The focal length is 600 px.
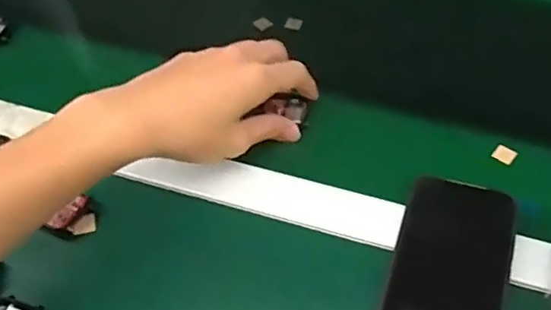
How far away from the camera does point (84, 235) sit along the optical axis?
1.474 feet

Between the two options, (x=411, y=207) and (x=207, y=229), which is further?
(x=207, y=229)

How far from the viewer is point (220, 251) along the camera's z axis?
471mm

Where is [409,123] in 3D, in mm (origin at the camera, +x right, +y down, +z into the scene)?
(114, -26, 498)

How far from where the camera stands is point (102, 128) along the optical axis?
0.384 metres

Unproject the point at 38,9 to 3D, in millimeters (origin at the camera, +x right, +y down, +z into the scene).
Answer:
(-369, -227, 1028)

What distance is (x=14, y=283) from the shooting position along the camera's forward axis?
1.402 ft

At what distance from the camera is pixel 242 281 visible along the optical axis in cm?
47.5

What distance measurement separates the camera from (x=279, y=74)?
0.449m

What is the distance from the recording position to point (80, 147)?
1.233ft

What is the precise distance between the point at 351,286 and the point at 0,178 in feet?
0.872

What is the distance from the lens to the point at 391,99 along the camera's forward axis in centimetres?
76.5

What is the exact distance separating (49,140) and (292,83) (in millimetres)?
181

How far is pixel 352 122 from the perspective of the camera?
0.505 m

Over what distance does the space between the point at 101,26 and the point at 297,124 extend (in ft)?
2.256

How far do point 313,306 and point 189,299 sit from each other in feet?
0.321

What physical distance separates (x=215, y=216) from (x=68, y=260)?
10.7 centimetres

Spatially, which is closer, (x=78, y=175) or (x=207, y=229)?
(x=78, y=175)

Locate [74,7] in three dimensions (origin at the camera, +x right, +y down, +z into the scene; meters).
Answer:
(-0.328, -0.242, 1.072)

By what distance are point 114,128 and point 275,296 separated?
0.616 feet
